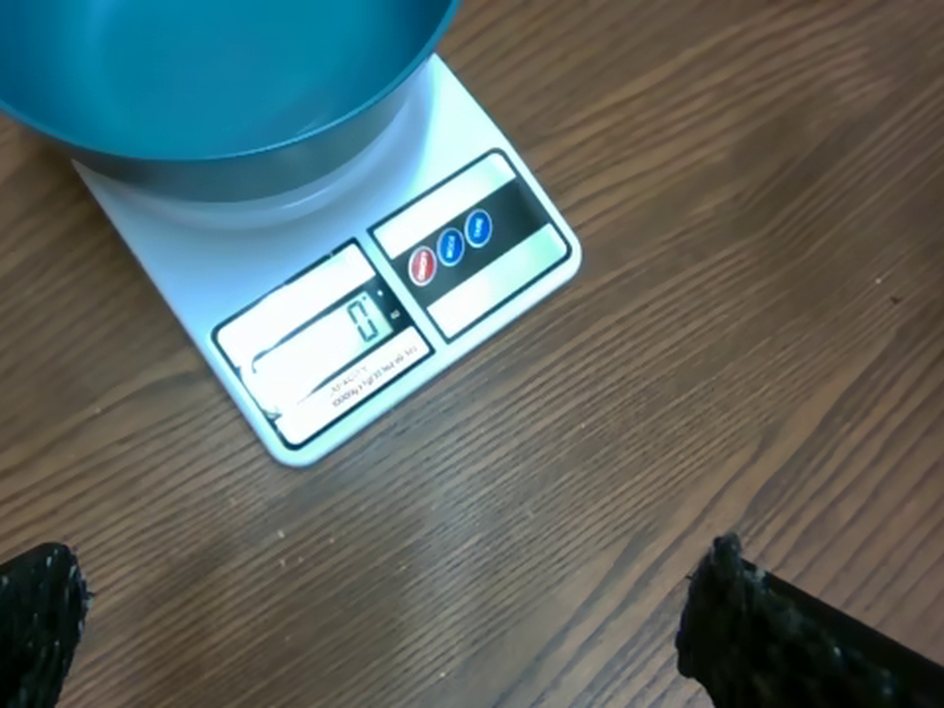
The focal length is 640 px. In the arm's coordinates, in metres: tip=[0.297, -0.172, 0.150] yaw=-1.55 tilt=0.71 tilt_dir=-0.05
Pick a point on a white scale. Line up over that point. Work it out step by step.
White scale: pixel (339, 284)
Going straight down, the gripper lands at: (366, 545)
Error right in the picture ~ -0.013 m
Error up in the picture ~ 0.098 m
Picture right, in the arm's axes = (cos(yaw), sin(yaw)) = (cos(-1.55), sin(-1.55)) = (0.021, -1.000)
Picture up, in the arm's axes = (-sin(yaw), cos(yaw)) = (1.000, 0.021)
Move = error right * picture right + error up * picture up = -0.013 * (0.021, -1.000) + 0.098 * (1.000, 0.021) = (0.098, 0.015) m
Goal = tip + move = (0.297, -0.172) + (0.098, 0.015) = (0.395, -0.157) m
Distance to move = sqrt(0.098**2 + 0.015**2) = 0.099 m
Lined up to begin with (within 0.02 m)? 0.099 >= 0.02, so no
